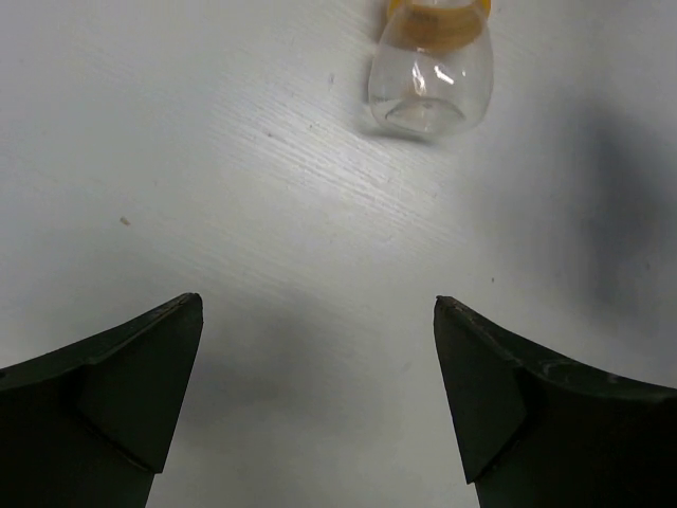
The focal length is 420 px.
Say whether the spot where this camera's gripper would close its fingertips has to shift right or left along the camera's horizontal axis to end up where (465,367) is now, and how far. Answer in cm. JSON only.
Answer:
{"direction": "right", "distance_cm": 4.2}

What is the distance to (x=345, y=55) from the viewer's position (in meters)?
0.26

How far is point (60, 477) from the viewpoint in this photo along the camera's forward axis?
0.247 feet

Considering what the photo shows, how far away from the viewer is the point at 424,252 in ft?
0.89

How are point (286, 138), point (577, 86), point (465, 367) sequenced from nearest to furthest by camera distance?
point (465, 367), point (286, 138), point (577, 86)

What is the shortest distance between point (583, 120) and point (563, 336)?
0.484 feet

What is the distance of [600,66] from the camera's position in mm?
276

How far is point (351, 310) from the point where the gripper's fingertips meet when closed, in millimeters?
120

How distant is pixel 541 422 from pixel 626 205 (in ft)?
0.92

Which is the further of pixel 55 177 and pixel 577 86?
pixel 577 86

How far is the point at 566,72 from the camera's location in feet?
0.90

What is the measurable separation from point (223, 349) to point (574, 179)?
25.8cm

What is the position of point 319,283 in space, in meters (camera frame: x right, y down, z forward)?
(-0.007, 0.016, 0.263)

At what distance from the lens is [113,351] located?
3.64 inches

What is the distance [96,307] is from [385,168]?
19.6cm

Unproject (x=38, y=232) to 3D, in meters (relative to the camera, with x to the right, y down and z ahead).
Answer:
(-0.171, -0.015, 0.240)

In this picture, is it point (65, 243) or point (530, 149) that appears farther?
point (530, 149)

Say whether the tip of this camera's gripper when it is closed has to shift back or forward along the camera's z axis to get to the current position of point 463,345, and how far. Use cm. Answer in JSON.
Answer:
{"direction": "back", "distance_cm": 3.5}

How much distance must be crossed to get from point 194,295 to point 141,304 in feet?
0.42

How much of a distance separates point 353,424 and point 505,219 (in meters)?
0.17

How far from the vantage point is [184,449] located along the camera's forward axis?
26.0 centimetres

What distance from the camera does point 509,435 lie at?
0.09 metres

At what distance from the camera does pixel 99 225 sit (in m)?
0.24

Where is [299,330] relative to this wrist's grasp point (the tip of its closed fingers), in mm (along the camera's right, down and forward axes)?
(-14, 29, 114)

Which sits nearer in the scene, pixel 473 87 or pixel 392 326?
pixel 473 87

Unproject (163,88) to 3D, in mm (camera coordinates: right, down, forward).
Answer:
(-99, -100, 244)

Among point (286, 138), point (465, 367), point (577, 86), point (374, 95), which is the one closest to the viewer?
point (465, 367)
